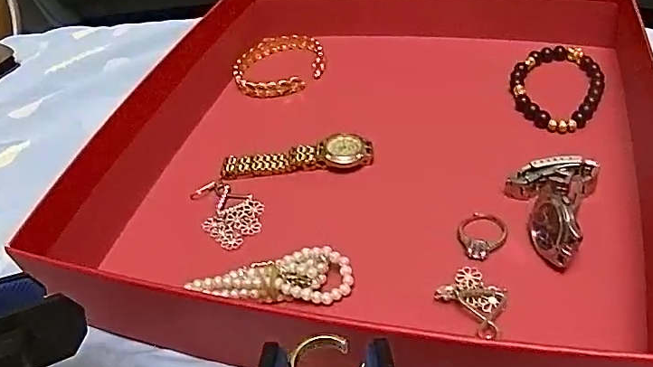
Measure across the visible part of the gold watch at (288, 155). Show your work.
Physical span ≈ 7.5 cm
Edge pixels: (223, 161), (373, 149)
Span in the image = √((373 − 223)² + (161 − 149)²) = 150 px
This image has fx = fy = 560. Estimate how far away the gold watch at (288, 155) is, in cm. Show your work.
Distance from the camera = focal length × physical span / span in the image = 560 × 7.5 / 150 = 28.0 cm
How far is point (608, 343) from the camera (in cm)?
17.0
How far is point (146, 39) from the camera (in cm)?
40.7
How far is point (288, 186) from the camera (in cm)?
26.0
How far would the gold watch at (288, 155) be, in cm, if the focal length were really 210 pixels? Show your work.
Distance from the camera = focal length × physical span / span in the image = 210 × 7.5 / 150 = 10.5 cm
